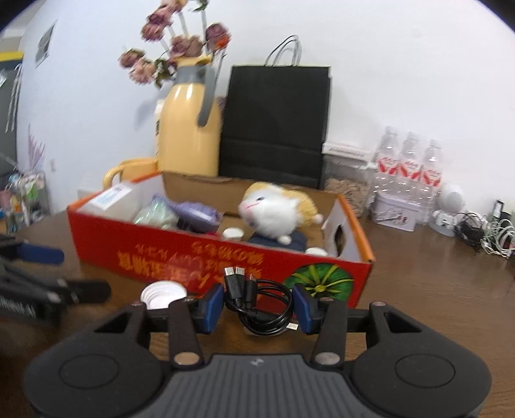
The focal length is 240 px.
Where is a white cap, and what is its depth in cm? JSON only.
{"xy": [233, 232], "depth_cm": 33.4}
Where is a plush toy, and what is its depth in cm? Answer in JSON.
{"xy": [272, 209], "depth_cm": 23.9}
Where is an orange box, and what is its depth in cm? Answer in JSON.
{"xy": [149, 254], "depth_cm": 20.7}
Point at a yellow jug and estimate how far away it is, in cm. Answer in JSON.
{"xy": [190, 122], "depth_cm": 42.7}
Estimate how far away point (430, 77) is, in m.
0.405
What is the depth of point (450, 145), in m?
0.455
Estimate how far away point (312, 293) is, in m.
0.188
